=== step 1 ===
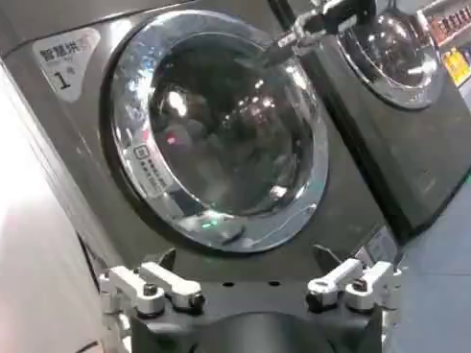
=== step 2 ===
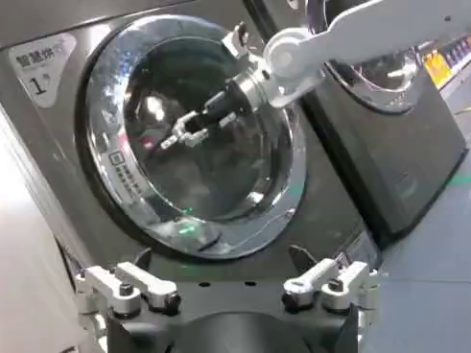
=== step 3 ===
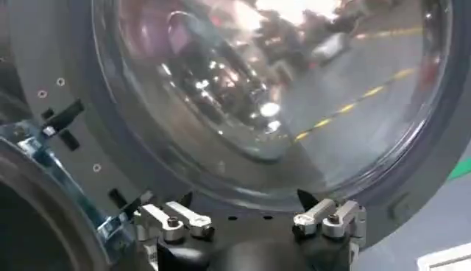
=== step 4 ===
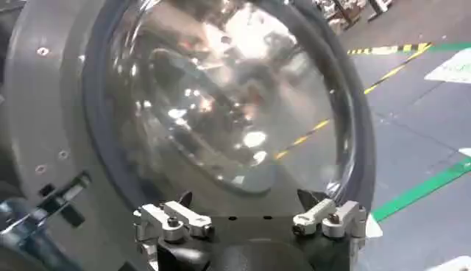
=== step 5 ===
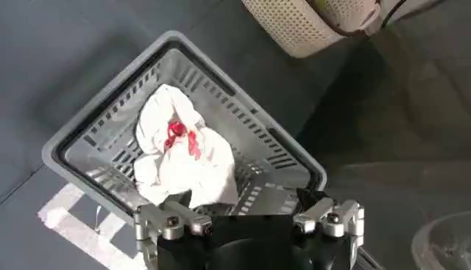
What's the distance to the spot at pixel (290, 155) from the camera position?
21.4 inches
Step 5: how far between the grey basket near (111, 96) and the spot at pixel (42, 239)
14.9 inches
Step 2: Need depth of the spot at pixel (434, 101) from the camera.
47.3 inches
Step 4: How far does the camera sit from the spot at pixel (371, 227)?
27.9 inches
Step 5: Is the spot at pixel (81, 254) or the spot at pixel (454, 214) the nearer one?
The spot at pixel (454, 214)
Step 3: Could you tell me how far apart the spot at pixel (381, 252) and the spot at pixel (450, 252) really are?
5.0 inches
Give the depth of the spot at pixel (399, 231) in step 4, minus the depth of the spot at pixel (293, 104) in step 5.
-8.6 inches
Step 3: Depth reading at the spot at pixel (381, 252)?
22.2 inches
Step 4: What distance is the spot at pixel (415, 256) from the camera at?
21.7 inches
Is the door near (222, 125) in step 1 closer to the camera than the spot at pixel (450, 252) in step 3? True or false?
False
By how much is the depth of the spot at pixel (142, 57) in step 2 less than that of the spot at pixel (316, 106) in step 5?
10.2 inches
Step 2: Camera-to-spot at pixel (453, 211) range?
37.2 inches
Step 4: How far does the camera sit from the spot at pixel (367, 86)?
69.7 inches
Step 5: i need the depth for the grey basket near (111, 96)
16.0 inches
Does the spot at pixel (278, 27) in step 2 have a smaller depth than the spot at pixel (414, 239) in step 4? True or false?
False
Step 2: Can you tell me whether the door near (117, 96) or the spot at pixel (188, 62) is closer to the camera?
The door near (117, 96)
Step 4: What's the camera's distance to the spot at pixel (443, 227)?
22.3 inches
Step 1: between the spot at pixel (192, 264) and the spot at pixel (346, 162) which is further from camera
The spot at pixel (346, 162)
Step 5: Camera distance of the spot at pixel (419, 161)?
16.7 inches
